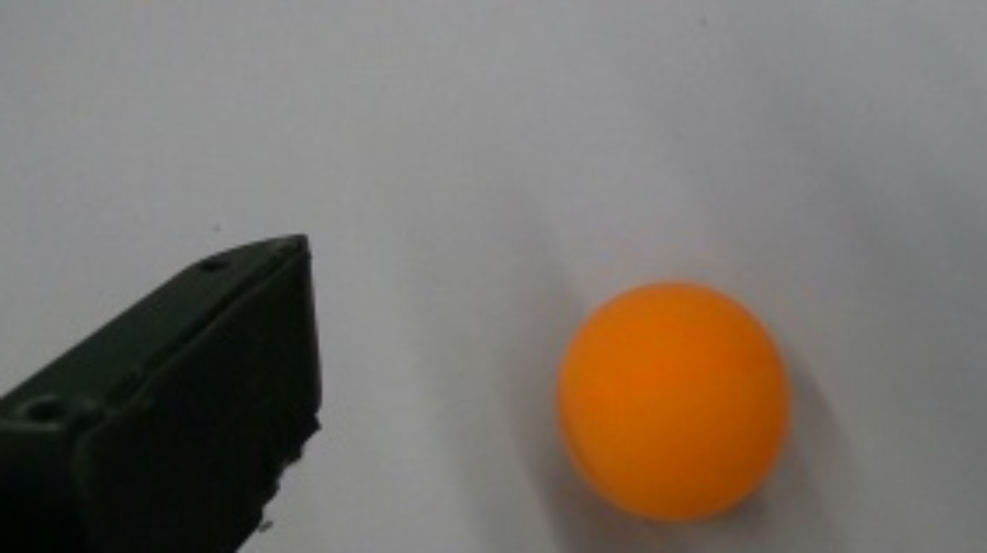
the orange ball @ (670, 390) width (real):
4 centimetres
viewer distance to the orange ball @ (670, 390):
12 centimetres
